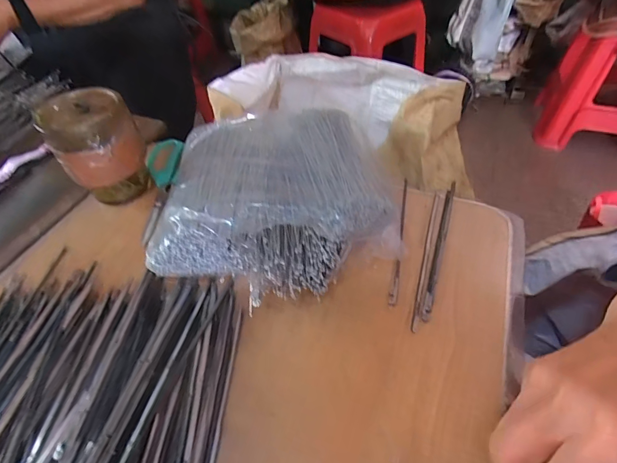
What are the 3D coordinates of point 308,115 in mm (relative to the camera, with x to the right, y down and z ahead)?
(0, -134, 424)

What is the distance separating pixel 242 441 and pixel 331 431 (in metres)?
0.063

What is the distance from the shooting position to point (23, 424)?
246mm

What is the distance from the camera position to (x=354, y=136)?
423 mm

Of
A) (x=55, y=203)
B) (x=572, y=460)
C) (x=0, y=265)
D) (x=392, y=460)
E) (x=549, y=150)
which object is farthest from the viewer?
(x=549, y=150)

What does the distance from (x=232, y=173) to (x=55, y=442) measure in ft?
0.806

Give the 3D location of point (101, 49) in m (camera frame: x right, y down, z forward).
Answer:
(-0.448, -0.393, 0.792)

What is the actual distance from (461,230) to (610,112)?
1.403 metres

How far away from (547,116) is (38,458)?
1.687 m

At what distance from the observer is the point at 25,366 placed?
10.97 inches

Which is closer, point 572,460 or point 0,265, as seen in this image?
point 572,460

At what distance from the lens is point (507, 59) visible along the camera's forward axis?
170.1cm

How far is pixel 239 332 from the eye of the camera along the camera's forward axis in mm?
307

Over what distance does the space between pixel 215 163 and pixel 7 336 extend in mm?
232

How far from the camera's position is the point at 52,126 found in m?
0.350

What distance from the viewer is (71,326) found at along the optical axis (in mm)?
306

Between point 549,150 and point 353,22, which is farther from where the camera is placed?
point 549,150

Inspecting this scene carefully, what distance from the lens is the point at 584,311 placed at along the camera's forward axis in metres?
0.715

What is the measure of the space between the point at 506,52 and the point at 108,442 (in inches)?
79.12

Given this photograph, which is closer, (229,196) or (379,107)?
(229,196)

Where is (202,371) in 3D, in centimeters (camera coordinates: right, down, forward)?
(-8.2, 10.9, 28.4)

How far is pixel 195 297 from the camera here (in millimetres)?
335

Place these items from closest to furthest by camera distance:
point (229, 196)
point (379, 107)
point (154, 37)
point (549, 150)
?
point (229, 196)
point (379, 107)
point (154, 37)
point (549, 150)
